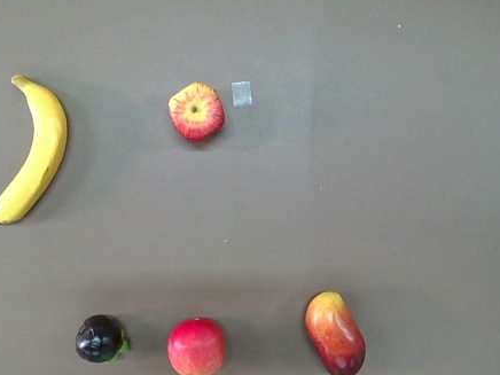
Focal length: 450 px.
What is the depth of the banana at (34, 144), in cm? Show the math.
Actual size ≈ 16.6 cm
Edges: (24, 216), (43, 86)
Size in pixels = √((43 - 24)² + (216 - 86)²) = 131 px
Depth = focal length · actual size / size in pixels = 450 · 16.6 / 131 = 57.0 cm
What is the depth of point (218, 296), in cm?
61.7
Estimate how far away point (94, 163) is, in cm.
58.7
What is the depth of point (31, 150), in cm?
55.5
